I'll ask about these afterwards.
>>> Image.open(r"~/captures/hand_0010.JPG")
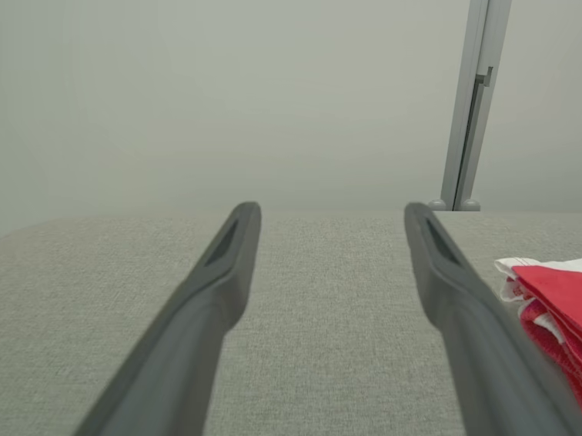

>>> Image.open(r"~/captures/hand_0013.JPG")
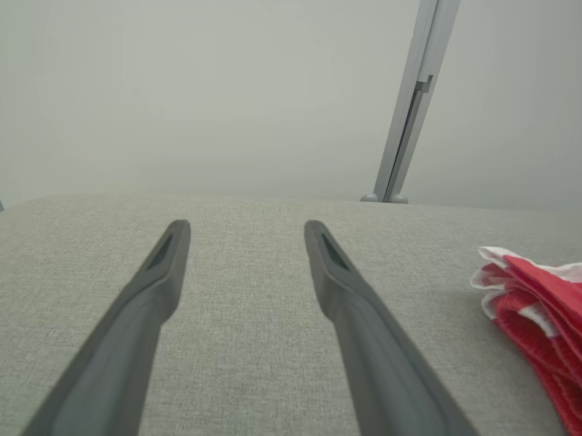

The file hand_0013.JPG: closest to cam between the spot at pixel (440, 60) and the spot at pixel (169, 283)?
The spot at pixel (169, 283).

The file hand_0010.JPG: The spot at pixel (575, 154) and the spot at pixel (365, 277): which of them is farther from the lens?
The spot at pixel (575, 154).

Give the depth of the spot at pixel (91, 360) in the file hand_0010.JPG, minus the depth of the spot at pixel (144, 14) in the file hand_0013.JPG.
-23.8 cm.

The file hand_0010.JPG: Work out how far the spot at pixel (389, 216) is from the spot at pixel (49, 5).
67.4 cm.

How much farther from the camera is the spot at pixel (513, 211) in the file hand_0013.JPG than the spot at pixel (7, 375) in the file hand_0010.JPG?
16.2 cm.

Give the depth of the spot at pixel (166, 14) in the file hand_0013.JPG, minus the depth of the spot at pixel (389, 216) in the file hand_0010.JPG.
7.4 cm.

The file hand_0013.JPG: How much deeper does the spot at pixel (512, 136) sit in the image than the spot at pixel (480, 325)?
43.3 cm.

